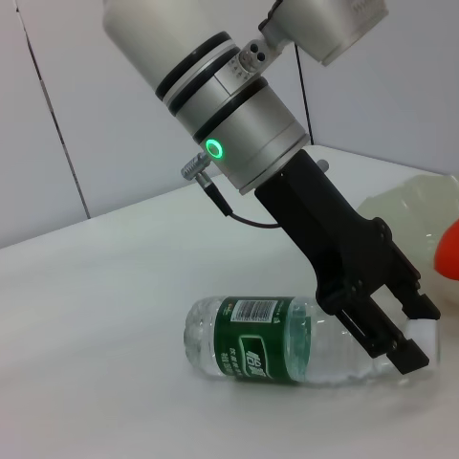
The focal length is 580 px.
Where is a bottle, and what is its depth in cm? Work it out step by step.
Location: (278, 339)
Opposite edges: (290, 381), (294, 297)
Span in the image = sqrt((294 - 290)^2 + (381 - 297)^2) = 84 px
True span: about 5.9 cm
Depth = focal length * true span / span in the image = 580 * 5.9 / 84 = 40.7 cm
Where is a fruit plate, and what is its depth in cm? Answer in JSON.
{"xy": [421, 207], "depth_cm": 58.0}
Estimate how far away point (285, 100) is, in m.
0.979
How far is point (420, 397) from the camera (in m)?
0.387
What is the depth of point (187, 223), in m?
0.787
